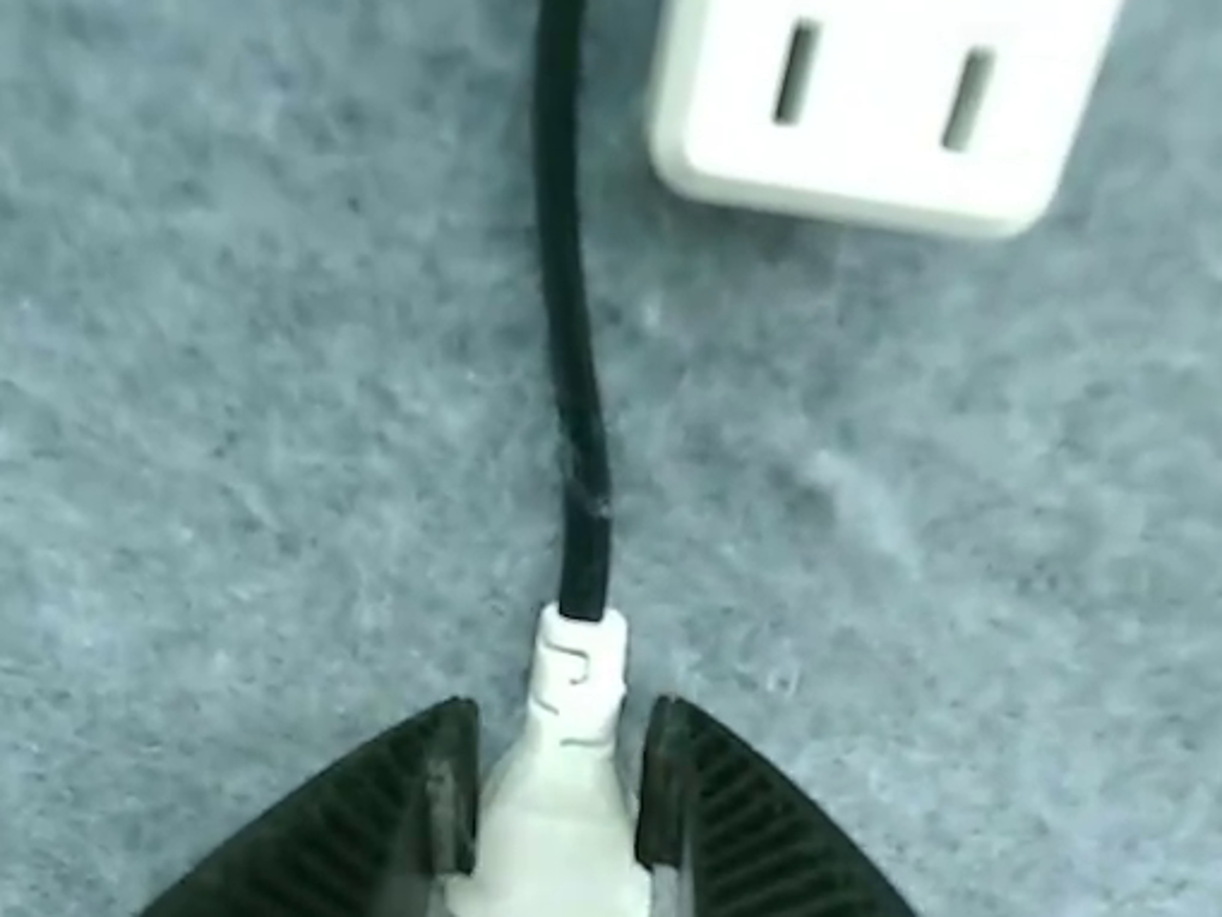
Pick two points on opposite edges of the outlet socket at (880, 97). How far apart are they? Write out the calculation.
True size ≈ 3.0 cm
Endpoints: (649, 97), (1088, 97)
Size in pixels = 1088 − 649 = 439 px
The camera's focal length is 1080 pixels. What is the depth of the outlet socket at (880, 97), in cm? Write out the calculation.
Depth = focal length × true size ÷ size in pixels = 1080 × 3.0 ÷ 439 = 7.4 cm
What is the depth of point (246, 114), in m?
0.10
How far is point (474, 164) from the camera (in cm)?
9.7
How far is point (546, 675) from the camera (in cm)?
11.6
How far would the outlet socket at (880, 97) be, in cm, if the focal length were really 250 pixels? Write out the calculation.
Depth = focal length × true size ÷ size in pixels = 250 × 3.0 ÷ 439 = 1.7 cm
